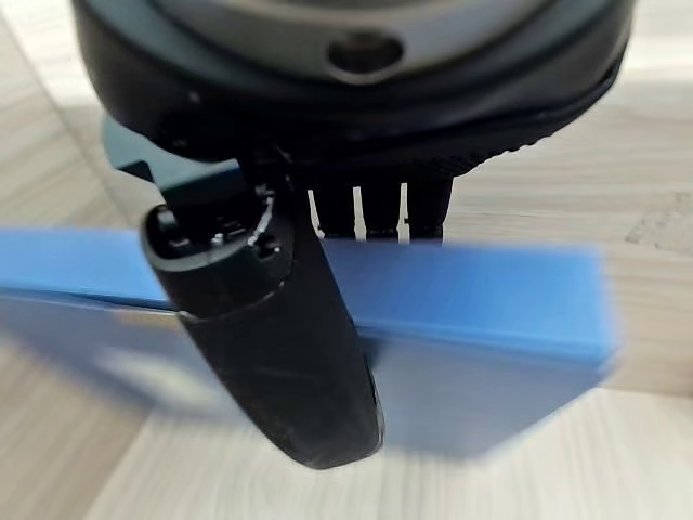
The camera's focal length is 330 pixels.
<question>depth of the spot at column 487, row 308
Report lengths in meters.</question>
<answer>0.082</answer>
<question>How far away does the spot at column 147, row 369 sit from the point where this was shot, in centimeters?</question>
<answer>15.0</answer>
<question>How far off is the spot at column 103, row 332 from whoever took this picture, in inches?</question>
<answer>4.5</answer>
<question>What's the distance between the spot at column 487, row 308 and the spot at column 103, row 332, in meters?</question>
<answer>0.126</answer>
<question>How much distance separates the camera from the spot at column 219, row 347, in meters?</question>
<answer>0.065</answer>
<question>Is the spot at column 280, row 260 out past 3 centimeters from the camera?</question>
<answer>Yes</answer>
